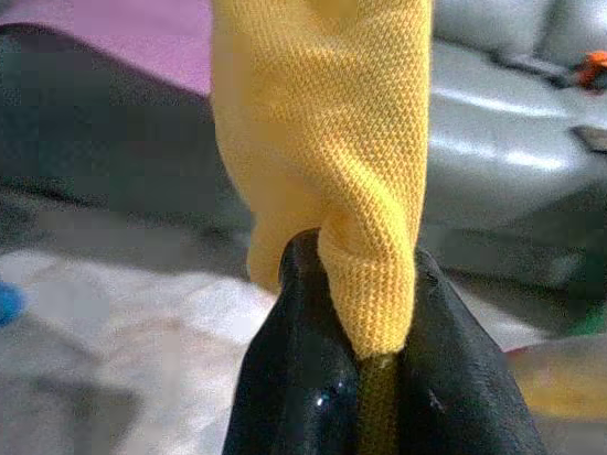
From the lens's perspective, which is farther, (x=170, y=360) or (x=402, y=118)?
(x=170, y=360)

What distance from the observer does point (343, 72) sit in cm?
7.5

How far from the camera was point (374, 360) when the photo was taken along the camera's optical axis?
0.200 feet

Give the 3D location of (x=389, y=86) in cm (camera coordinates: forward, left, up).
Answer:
(7.1, -1.4, 2.3)

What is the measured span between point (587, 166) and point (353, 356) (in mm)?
923

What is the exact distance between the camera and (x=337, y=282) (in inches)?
2.53

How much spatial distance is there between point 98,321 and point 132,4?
0.560 meters

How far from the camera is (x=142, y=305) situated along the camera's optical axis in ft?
2.821

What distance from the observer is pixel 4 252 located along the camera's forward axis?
34.11 inches

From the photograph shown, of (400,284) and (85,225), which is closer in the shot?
(400,284)

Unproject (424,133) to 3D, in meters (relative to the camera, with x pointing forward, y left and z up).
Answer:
(0.072, -0.020, 0.015)

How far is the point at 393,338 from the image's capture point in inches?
2.41

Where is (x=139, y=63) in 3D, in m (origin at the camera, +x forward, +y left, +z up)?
(0.642, 0.232, 0.233)

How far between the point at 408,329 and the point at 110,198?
0.911m

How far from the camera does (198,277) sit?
92.7 centimetres

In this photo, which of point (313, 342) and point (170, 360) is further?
point (170, 360)

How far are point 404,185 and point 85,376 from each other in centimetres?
86.9

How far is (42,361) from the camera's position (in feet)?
2.629

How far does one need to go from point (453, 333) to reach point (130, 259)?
0.929m

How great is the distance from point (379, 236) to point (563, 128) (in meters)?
0.973

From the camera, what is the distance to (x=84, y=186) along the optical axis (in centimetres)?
85.8
